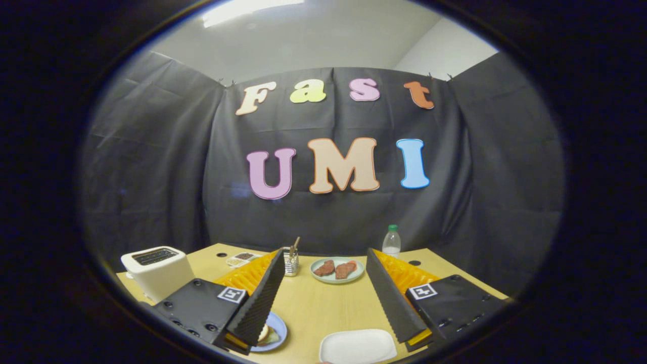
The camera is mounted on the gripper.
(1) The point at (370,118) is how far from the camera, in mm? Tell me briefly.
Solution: The camera is separated from the point at (370,118) by 882 mm.
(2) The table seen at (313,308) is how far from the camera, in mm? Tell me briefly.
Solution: The camera is separated from the table seen at (313,308) by 337 mm.
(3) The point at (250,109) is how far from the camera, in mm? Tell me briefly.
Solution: The camera is separated from the point at (250,109) by 971 mm.
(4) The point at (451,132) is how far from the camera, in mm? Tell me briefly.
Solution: The camera is separated from the point at (451,132) by 769 mm.
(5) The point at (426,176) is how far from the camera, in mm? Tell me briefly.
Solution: The camera is separated from the point at (426,176) by 809 mm.
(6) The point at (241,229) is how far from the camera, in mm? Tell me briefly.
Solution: The camera is separated from the point at (241,229) by 884 mm.
